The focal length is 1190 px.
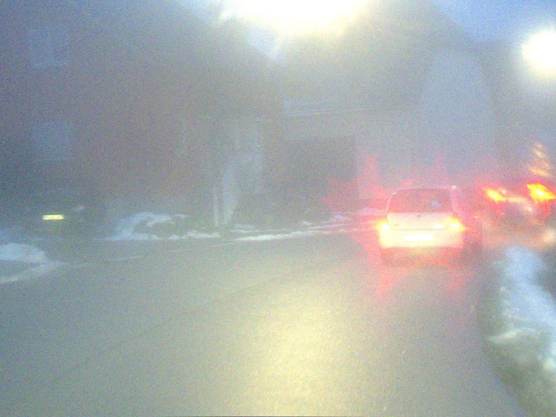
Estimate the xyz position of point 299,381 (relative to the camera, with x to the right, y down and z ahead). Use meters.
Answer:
(0.16, 1.33, 9.25)

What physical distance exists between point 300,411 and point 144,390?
1383 mm

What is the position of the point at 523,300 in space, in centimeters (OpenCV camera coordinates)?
(309, 114, 1501)

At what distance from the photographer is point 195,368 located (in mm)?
9956

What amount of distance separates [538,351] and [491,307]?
3767mm

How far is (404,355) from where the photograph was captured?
10.5 metres

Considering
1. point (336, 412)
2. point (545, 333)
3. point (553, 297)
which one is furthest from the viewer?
point (553, 297)

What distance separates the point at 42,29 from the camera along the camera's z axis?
119 ft

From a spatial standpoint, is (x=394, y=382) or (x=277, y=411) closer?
(x=277, y=411)

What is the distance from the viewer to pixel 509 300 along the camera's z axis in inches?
577

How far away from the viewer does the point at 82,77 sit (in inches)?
1406

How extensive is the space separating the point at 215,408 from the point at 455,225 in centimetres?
1343

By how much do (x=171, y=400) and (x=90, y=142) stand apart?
91.2 ft

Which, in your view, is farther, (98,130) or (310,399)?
(98,130)

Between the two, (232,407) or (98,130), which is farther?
(98,130)

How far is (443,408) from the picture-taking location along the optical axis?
8.13 meters

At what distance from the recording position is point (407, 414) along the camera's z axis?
8080 millimetres

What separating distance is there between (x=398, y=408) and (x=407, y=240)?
12900mm

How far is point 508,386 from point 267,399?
2006mm

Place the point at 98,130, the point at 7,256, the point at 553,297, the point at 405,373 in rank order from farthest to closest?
1. the point at 98,130
2. the point at 7,256
3. the point at 553,297
4. the point at 405,373

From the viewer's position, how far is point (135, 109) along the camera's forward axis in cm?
3507

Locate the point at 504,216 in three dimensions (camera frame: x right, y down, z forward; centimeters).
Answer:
(631, 22, 3329)

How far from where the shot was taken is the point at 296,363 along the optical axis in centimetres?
1012
